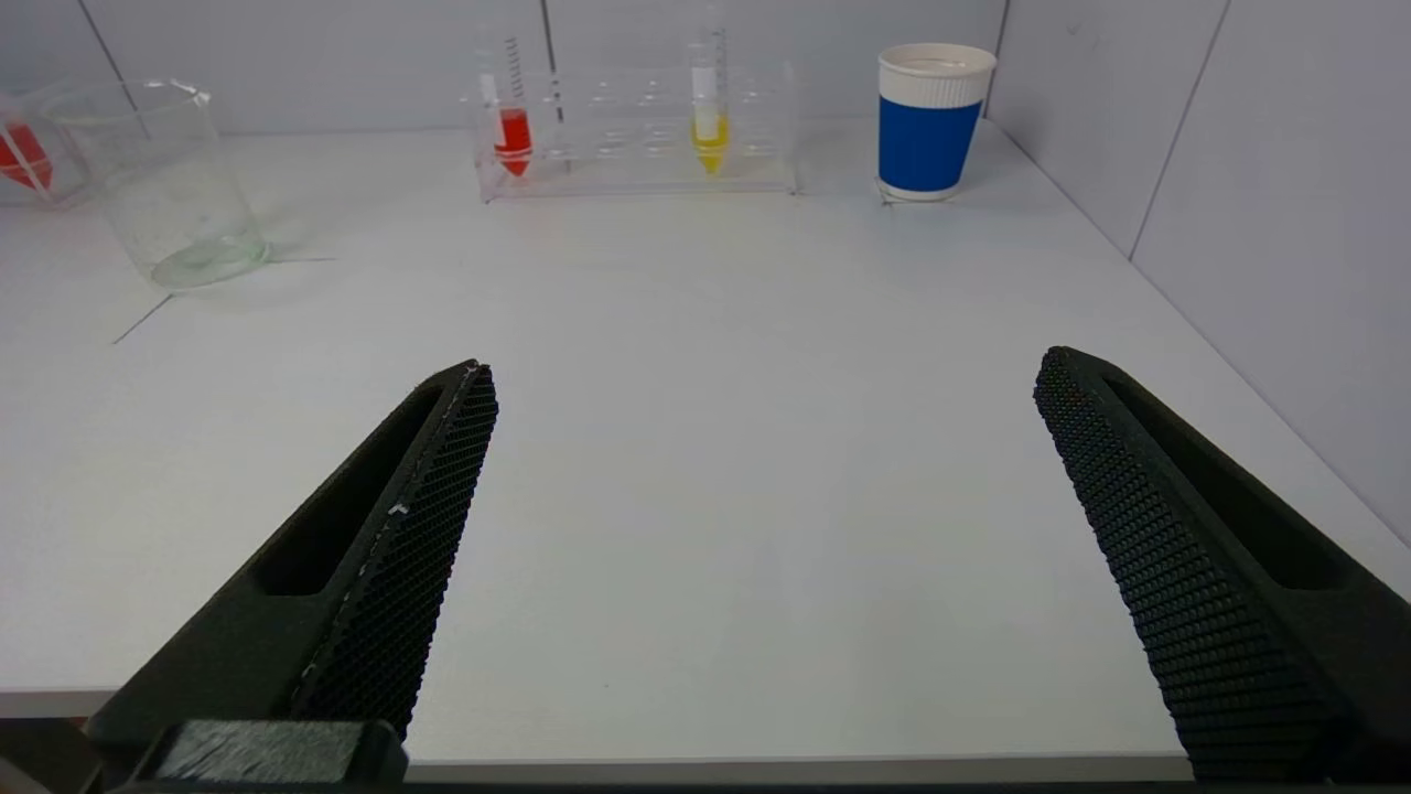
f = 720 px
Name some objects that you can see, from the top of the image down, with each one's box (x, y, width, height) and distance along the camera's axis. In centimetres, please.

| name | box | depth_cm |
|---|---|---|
| test tube | [688, 0, 42, 175] | 48.5 |
| clear test tube rack | [463, 11, 335, 192] | 58.1 |
| test tube | [480, 31, 52, 145] | 49.0 |
| blue paper cup | [879, 43, 118, 158] | 46.2 |
| clear glass beaker | [44, 81, 225, 209] | 41.9 |
| red object | [495, 108, 37, 68] | 52.9 |

